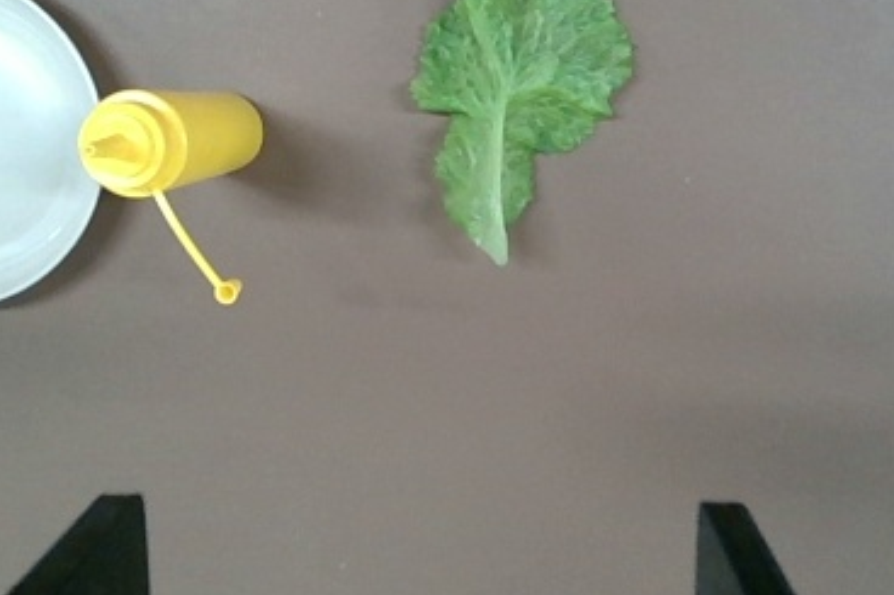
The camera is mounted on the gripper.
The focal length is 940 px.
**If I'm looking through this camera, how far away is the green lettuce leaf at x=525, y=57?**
530 millimeters

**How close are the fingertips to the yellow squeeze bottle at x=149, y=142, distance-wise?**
290 millimeters

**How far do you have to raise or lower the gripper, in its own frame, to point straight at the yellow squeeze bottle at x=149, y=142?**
Up 48 millimeters

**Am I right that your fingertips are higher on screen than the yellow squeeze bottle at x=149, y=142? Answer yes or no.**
No

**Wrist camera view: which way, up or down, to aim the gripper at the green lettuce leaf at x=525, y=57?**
Up

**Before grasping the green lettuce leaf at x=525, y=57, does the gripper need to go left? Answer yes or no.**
No

